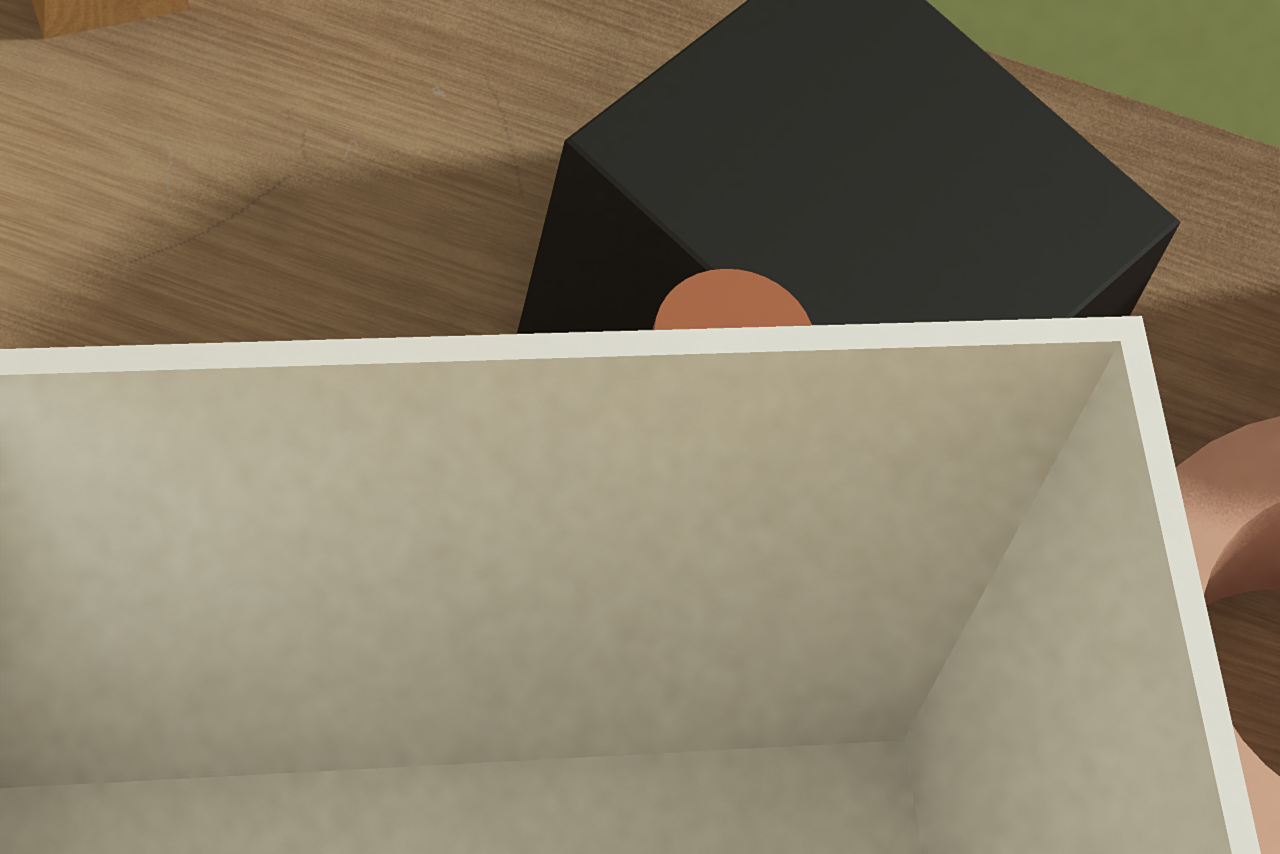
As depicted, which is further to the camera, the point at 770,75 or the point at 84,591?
the point at 770,75

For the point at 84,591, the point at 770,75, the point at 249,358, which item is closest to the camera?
the point at 249,358

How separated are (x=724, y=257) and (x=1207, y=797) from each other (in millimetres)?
178

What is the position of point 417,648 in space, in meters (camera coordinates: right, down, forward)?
(-0.042, 0.042, 0.666)

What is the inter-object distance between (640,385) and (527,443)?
2.5 centimetres

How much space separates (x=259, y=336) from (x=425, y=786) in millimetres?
112

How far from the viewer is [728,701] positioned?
707mm

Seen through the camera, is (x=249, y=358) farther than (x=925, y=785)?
No

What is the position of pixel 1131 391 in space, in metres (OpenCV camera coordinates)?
(0.083, -0.006, 0.588)

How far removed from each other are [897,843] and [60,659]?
0.599 ft

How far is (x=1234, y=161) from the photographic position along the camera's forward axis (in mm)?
827

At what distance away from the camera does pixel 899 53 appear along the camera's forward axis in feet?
2.373

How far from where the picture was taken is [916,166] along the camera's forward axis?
0.710 meters

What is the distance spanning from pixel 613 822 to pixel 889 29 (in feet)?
0.569

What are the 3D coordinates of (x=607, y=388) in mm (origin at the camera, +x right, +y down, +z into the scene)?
(-5, -6, 585)

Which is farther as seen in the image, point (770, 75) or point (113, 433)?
point (770, 75)

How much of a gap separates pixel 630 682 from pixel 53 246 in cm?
17.2

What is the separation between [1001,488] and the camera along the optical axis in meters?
0.637

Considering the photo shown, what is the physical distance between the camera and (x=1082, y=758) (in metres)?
0.620

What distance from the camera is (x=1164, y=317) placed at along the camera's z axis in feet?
2.633

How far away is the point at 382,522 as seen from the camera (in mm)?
618

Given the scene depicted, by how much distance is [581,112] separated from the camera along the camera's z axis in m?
0.805

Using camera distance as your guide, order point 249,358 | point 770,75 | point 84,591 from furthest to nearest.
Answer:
point 770,75
point 84,591
point 249,358
